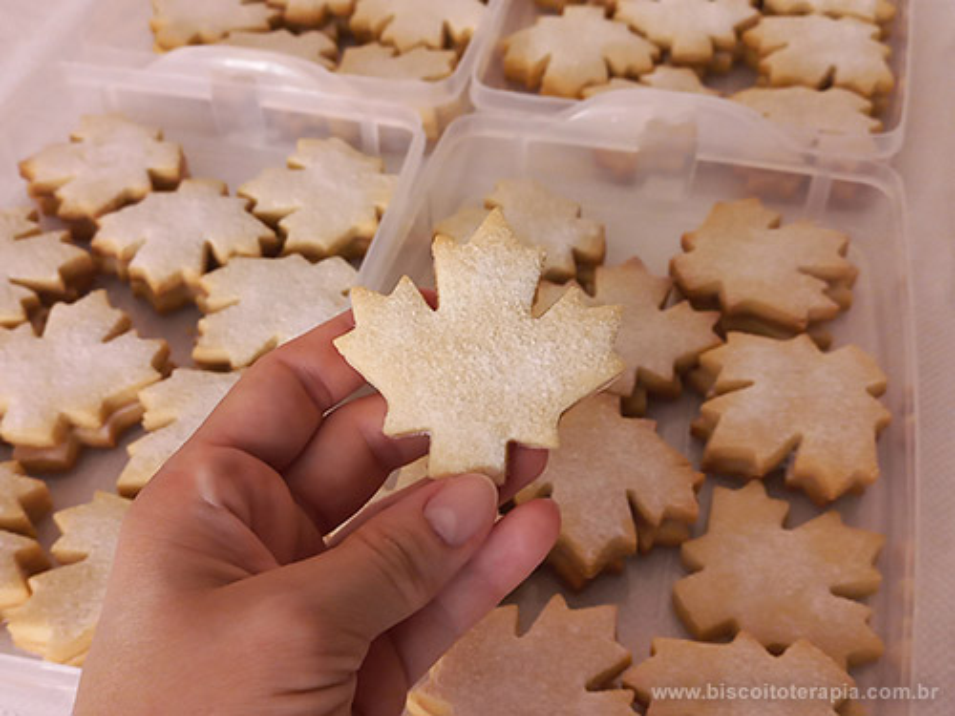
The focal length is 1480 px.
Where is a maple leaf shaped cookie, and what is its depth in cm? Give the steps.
Pixel: (480, 352)
Endpoints: (350, 359), (610, 344)
Span in pixels = √((610 − 350)² + (359 − 344)²) = 260 px
True span ≈ 5.8 cm
Distance = focal length × true span / span in pixels = 1480 × 5.8 / 260 = 33.0 cm
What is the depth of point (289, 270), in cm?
46.2
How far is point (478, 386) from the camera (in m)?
0.325
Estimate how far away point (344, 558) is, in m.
0.289
